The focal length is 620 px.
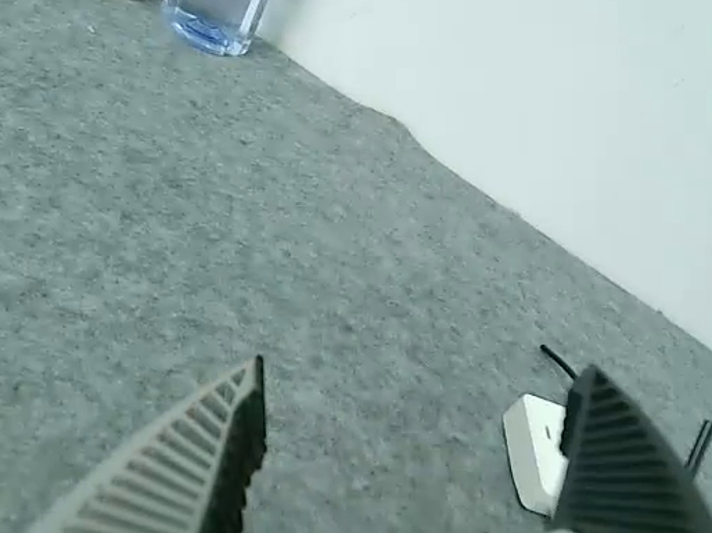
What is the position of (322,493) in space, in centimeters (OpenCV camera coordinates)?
(-1.2, 8.0, 21.8)

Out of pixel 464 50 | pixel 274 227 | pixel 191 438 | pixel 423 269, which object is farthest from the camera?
pixel 464 50

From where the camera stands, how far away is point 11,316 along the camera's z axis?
0.675 feet

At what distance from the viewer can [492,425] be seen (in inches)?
11.11

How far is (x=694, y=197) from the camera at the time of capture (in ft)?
1.381

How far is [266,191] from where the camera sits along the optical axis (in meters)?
0.314

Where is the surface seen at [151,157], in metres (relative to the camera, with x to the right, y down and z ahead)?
(-0.096, -0.051, 0.290)

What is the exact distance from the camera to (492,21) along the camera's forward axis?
0.390 meters

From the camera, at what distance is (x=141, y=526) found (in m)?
0.081

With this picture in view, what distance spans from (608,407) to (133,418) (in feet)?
0.493

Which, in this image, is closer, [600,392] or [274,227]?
[600,392]

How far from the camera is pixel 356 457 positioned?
0.235 meters

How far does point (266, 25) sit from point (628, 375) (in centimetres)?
31.7

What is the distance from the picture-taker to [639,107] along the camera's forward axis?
0.397 meters

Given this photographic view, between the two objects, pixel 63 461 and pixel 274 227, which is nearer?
pixel 63 461

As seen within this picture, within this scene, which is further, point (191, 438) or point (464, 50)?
point (464, 50)

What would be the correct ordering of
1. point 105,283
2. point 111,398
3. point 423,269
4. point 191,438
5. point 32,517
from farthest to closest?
1. point 423,269
2. point 105,283
3. point 111,398
4. point 32,517
5. point 191,438

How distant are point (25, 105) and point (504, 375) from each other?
10.04 inches

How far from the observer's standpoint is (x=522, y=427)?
0.920 feet

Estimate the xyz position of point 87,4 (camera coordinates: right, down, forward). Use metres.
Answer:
(-0.151, -0.148, 0.348)

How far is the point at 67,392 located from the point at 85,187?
9.8 cm

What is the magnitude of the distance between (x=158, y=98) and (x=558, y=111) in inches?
9.69

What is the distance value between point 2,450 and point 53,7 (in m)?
0.253
